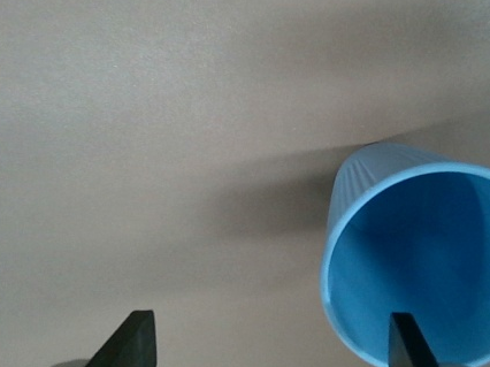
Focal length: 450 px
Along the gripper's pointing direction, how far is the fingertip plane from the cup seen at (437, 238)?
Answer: approx. 6.9 centimetres
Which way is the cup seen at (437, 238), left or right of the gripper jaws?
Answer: right
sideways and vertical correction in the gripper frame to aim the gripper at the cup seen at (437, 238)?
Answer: right: 8.2 centimetres and up: 2.3 centimetres
